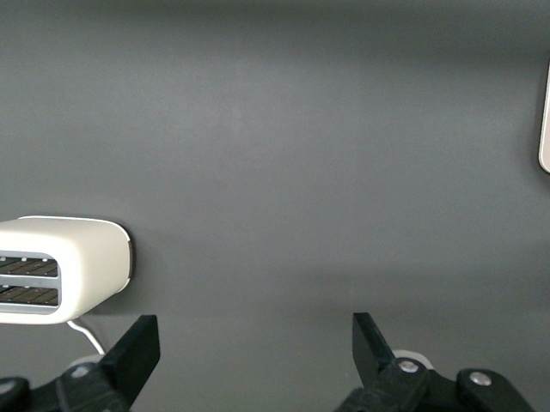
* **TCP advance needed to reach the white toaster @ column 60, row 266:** 280 millimeters.
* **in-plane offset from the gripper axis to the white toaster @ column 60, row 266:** Left 284 millimeters / down 40 millimeters.
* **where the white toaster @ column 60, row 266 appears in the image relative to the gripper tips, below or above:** Above.
